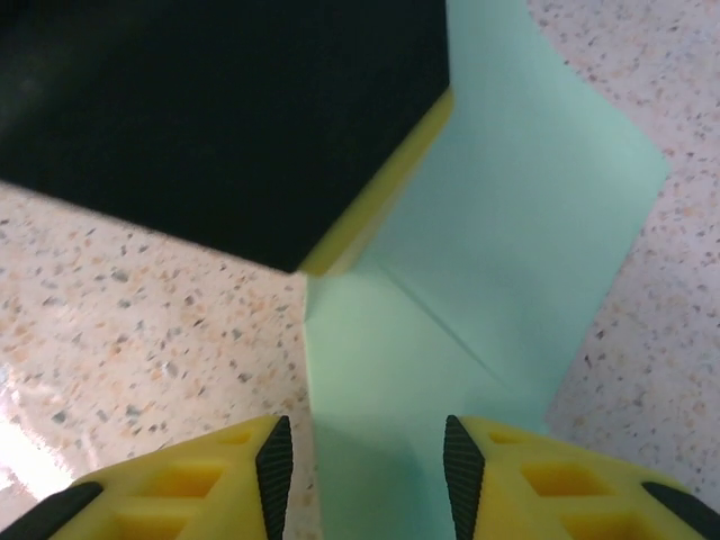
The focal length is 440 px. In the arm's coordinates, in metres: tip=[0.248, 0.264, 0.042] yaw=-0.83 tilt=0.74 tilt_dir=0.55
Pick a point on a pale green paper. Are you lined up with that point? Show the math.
Pale green paper: at (466, 308)
Going straight down, the gripper lands at: (346, 426)
Error right in the image ≈ 0.039 m
Error up in the image ≈ 0.035 m
Image right, in the arm's axes = (cos(yaw), sin(yaw)) = (cos(-0.83), sin(-0.83)) = (0.675, -0.738)
Image up, in the arm's axes = (-sin(yaw), cos(yaw)) = (0.738, 0.675)
Move = error right × image right + error up × image up = 0.039 × (0.675, -0.738) + 0.035 × (0.738, 0.675) = (0.052, -0.005) m
Goal = tip + move = (0.248, 0.264) + (0.052, -0.005) = (0.300, 0.259) m
Length of the move = √(0.052² + (-0.005)²) = 0.052 m
Lined up (within 0.02 m)? 0.052 ≥ 0.02, so no
